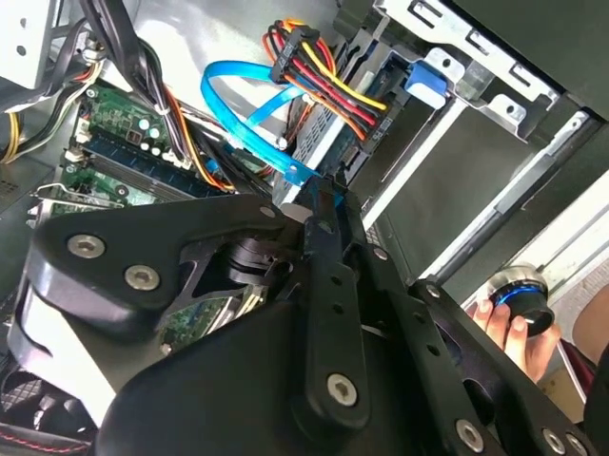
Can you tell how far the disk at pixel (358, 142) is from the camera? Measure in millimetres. 170 millimetres
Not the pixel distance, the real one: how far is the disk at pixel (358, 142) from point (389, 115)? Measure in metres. 0.019 metres
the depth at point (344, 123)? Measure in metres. 0.170 metres
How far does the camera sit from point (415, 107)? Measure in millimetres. 162 millimetres
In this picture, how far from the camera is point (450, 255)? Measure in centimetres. 18.7 centimetres
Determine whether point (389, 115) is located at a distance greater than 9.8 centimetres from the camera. Yes
